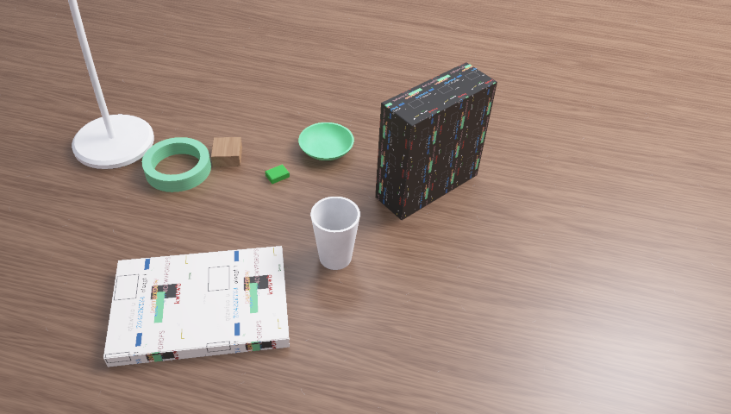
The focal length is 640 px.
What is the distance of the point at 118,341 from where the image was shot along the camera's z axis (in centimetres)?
78.7

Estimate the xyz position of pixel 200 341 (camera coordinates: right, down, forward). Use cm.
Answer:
(-20.3, 16.5, 79.1)

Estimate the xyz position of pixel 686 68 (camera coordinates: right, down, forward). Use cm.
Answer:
(64.2, -27.6, 128.3)

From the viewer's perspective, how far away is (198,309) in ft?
2.70

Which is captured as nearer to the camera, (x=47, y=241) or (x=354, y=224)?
(x=354, y=224)

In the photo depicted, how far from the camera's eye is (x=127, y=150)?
103.3 cm

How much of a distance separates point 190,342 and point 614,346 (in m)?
0.54

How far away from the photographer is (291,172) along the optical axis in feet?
3.40

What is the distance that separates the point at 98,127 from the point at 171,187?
0.20 metres

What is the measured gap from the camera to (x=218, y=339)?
794 millimetres

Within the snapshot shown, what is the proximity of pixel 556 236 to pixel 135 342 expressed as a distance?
1.981 feet

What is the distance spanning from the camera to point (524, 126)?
1138mm

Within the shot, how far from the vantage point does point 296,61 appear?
49.41 inches

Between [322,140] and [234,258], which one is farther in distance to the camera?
[322,140]

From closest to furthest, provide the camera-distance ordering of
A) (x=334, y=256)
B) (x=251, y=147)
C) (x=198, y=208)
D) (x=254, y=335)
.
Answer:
1. (x=254, y=335)
2. (x=334, y=256)
3. (x=198, y=208)
4. (x=251, y=147)

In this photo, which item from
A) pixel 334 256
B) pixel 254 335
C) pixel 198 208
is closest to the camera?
pixel 254 335

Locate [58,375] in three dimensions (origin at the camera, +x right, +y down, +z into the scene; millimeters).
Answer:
(-371, 203, 775)

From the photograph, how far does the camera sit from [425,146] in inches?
35.00

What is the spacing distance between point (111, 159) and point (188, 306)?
327mm

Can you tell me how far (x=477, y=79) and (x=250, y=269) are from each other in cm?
41.5

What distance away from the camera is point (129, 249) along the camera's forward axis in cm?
91.4

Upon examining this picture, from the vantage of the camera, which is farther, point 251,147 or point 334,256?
point 251,147

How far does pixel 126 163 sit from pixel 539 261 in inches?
25.85
